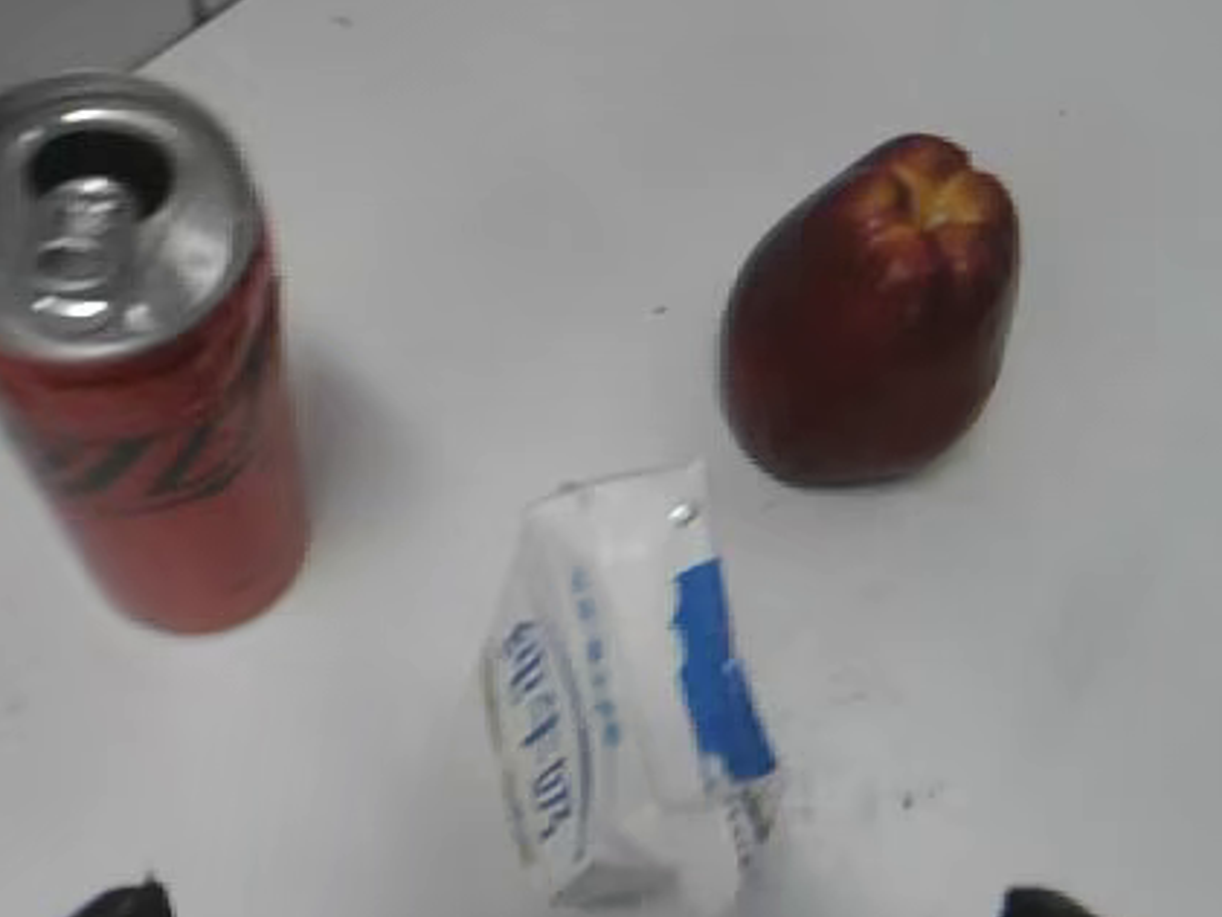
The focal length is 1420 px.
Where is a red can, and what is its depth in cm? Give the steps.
Location: (94, 239)
Endpoints: (3, 417), (278, 280)
Span in pixels = sqrt((278 - 3)^2 + (417 - 280)^2) = 307 px
True span: about 4.8 cm
Distance = focal length * true span / span in pixels = 1420 * 4.8 / 307 = 22.2 cm
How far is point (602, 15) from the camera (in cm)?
39.2
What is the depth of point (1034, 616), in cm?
35.3
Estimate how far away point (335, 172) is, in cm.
36.3
